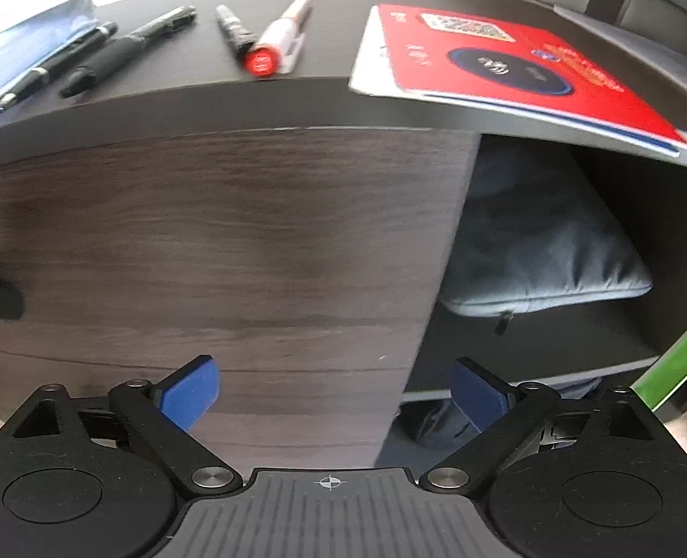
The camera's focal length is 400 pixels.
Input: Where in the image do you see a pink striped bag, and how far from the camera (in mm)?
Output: I can't answer that: there isn't a pink striped bag in the photo.
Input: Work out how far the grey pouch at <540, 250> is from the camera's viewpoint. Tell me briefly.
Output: 361mm.
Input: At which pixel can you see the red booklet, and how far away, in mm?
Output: <514, 74>, 126mm
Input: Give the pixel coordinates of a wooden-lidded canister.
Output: I don't see any wooden-lidded canister in this image.
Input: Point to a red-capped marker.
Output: <281, 36>
